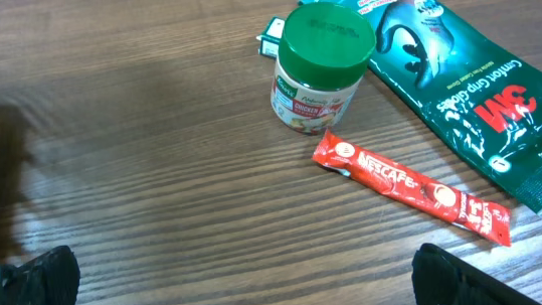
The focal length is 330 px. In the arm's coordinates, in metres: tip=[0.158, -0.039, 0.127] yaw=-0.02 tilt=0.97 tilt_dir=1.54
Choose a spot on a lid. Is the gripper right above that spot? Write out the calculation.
Lid: pixel (328, 41)
Where the gripper would land: (241, 301)
Error right in the picture ≈ 0.056 m
Error up in the picture ≈ 0.156 m
Picture right, in the arm's axes = (cos(yaw), sin(yaw)) = (cos(-0.02), sin(-0.02)) = (1.000, -0.020)
Picture up, in the arm's axes = (-sin(yaw), cos(yaw)) = (0.020, 1.000)
Move = error right · picture right + error up · picture up = 0.056 · (1.000, -0.020) + 0.156 · (0.020, 1.000) = (0.059, 0.155) m
Target = tip + move = (0.158, -0.039) + (0.059, 0.155) = (0.217, 0.116) m
Length of the move = √(0.059² + 0.155²) = 0.166 m
Lined up (within 0.02 m)? 0.166 ≥ 0.02, so no
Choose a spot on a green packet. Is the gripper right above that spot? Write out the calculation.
Green packet: pixel (491, 105)
Where the gripper would land: (241, 301)
Error right in the picture ≈ 0.220 m
Error up in the picture ≈ 0.159 m
Picture right, in the arm's axes = (cos(yaw), sin(yaw)) = (cos(-0.02), sin(-0.02)) = (1.000, -0.020)
Picture up, in the arm's axes = (-sin(yaw), cos(yaw)) = (0.020, 1.000)
Move = error right · picture right + error up · picture up = 0.220 · (1.000, -0.020) + 0.159 · (0.020, 1.000) = (0.223, 0.155) m
Target = tip + move = (0.158, -0.039) + (0.223, 0.155) = (0.381, 0.116) m
Length of the move = √(0.223² + 0.155²) = 0.272 m
Lined up (within 0.02 m)? 0.272 ≥ 0.02, so no
